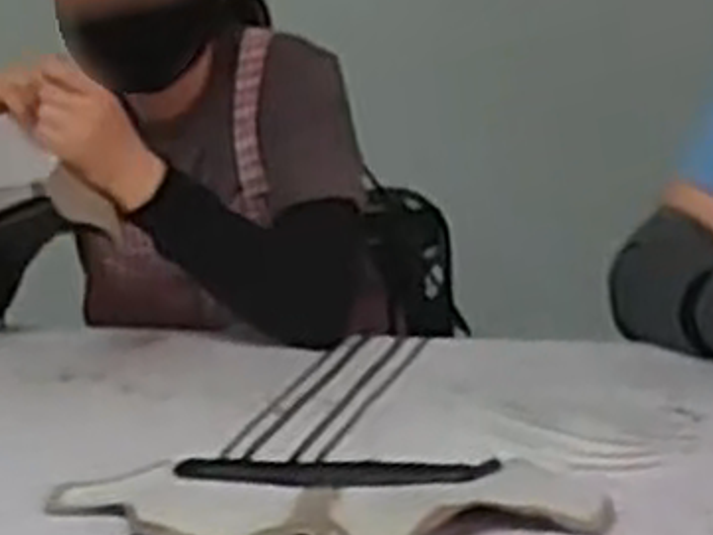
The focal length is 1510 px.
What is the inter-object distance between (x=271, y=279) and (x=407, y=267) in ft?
1.511

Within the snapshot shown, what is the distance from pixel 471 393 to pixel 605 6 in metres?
1.264

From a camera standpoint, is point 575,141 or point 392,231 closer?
point 392,231

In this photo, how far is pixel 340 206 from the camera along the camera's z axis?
4.471 ft

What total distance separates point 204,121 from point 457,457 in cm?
50.2

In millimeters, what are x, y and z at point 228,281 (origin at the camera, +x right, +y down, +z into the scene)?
(-112, 12, 1318)

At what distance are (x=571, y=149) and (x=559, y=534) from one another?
1.556m

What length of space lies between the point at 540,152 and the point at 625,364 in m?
1.282

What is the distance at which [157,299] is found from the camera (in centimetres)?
150.2

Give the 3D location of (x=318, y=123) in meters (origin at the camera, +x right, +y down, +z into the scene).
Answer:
(-0.036, -0.138, 1.446)

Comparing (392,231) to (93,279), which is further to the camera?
(392,231)

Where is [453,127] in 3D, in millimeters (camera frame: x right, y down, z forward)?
(160, -233, 2538)

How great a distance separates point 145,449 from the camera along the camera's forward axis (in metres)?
1.106

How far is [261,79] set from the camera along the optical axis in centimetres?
142.3

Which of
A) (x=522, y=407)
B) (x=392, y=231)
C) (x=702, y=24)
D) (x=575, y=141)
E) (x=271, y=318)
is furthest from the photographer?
(x=575, y=141)

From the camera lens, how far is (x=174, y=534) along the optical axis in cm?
96.9

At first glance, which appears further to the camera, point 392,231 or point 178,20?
point 392,231

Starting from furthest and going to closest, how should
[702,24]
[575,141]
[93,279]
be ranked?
[575,141] → [702,24] → [93,279]

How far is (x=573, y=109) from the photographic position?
94.89 inches

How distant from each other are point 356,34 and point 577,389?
149.2cm

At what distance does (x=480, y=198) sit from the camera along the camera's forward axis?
8.368 ft

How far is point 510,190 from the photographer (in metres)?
2.519

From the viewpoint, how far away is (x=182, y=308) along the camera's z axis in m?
1.479
